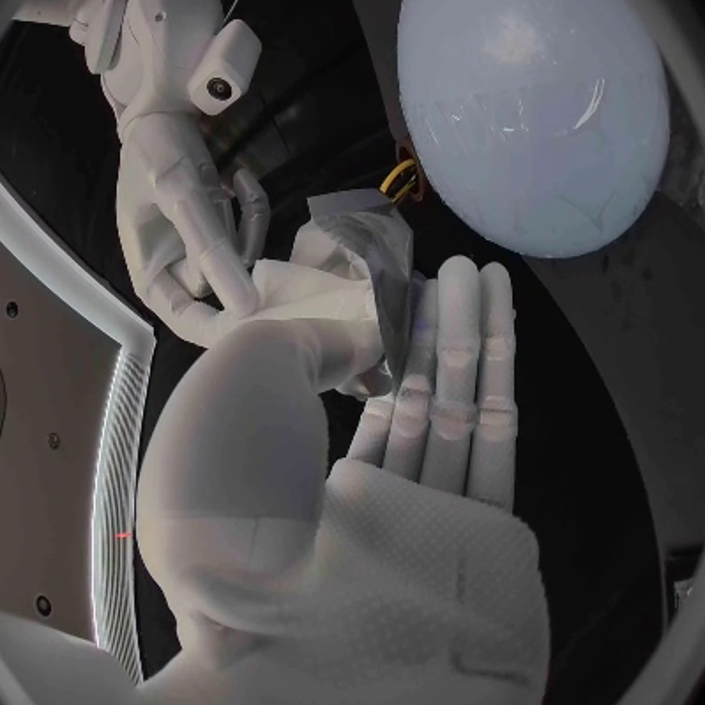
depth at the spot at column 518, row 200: 9.0 centimeters
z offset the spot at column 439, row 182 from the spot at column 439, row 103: 4.2 centimeters
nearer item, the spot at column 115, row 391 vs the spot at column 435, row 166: The spot at column 435, row 166
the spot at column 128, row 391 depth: 96.7 centimeters
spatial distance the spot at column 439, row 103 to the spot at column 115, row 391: 158.8 centimeters
